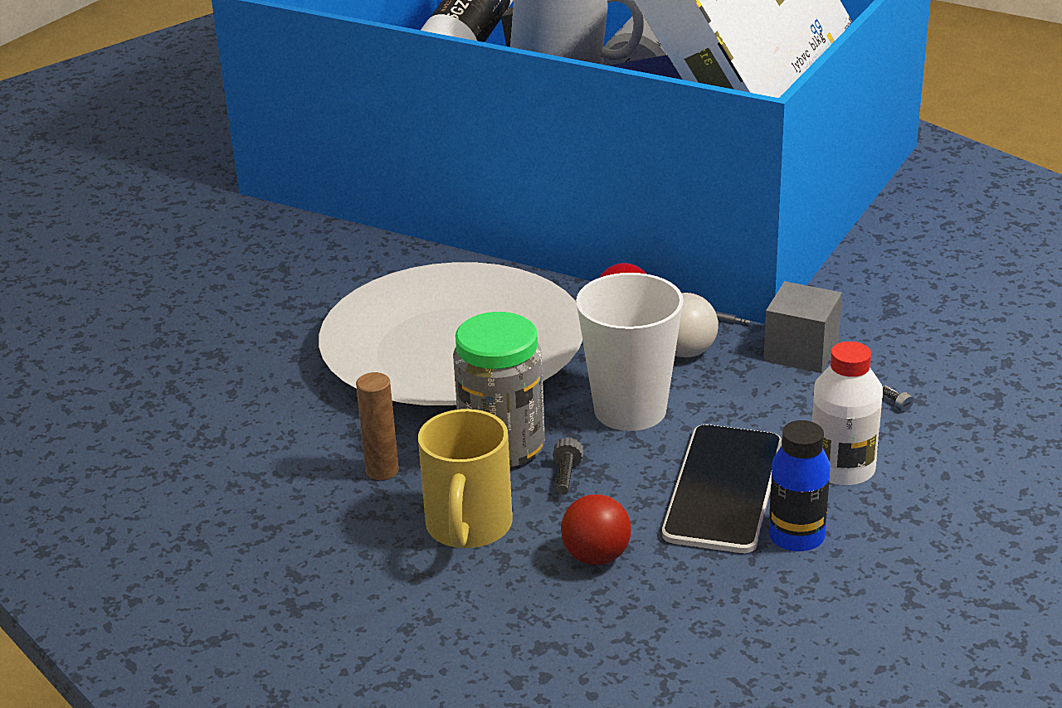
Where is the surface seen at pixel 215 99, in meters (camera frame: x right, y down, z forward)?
(-0.367, -0.296, 2.019)

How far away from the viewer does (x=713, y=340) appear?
1513 mm

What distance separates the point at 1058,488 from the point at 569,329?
1.440 ft

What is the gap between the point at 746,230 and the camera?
5.019 feet

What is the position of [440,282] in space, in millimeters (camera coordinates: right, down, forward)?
(-84, -67, 1623)

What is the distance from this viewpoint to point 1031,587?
1.26 m

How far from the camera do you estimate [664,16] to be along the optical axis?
5.035 ft

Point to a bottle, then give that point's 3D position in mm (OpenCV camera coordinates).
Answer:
(799,488), at (197, 99, 1273)

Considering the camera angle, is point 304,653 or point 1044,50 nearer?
point 304,653

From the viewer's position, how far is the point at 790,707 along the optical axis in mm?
1169

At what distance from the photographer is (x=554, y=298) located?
1584 mm

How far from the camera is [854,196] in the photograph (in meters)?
1.70

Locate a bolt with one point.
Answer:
[566, 461]

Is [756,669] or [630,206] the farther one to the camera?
[630,206]

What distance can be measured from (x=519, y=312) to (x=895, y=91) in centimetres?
46.0

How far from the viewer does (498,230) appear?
167.1cm

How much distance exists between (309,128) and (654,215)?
378mm

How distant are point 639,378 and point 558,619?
9.46 inches

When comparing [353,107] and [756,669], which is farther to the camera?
[353,107]
